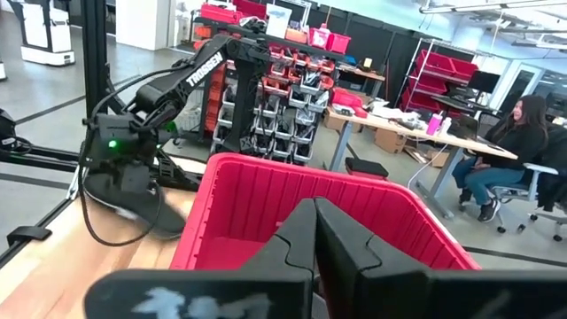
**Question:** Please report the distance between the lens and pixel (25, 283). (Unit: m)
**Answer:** 0.453

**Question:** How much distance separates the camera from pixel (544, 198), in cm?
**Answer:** 267.9

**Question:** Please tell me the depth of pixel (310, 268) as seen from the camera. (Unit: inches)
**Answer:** 2.3

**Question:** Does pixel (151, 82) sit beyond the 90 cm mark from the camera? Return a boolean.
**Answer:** false

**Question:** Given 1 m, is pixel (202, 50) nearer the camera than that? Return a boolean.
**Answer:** true

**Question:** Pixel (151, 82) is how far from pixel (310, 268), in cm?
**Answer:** 57.4

